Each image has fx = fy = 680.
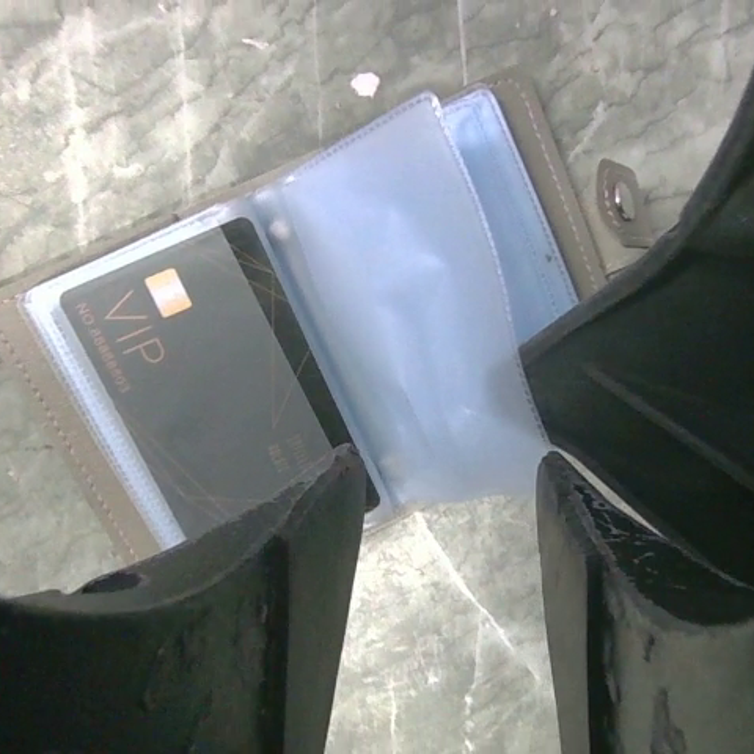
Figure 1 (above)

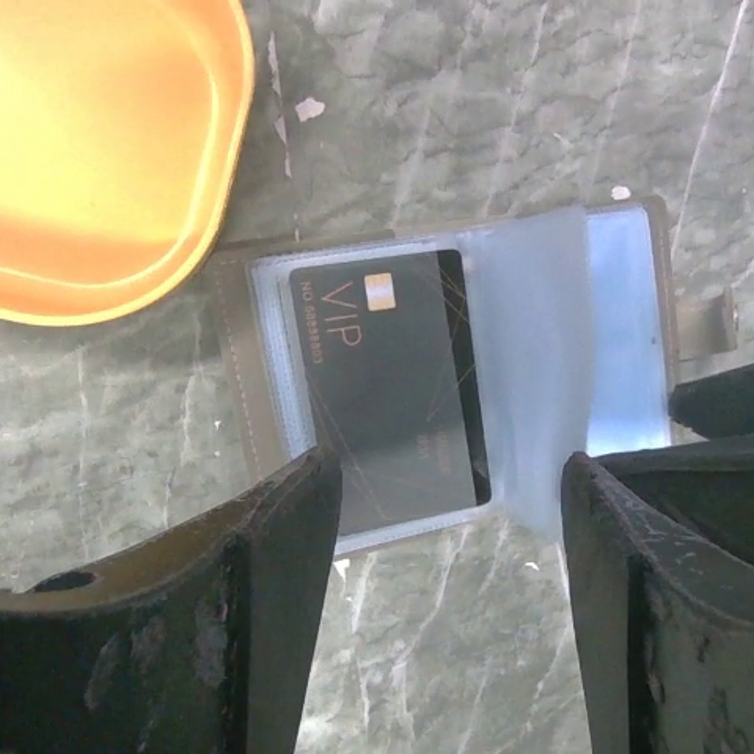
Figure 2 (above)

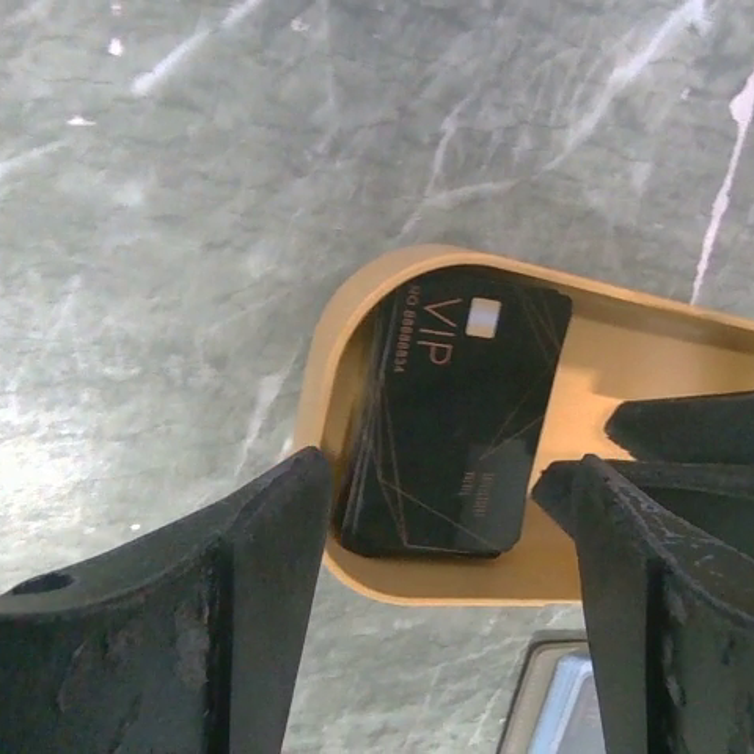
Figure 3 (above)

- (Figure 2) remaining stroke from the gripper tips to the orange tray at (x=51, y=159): 0.084m.
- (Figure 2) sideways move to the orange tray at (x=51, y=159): Left by 0.113m.
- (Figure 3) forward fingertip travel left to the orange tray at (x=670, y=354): 0.089m.
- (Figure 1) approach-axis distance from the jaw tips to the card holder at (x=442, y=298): 0.050m.
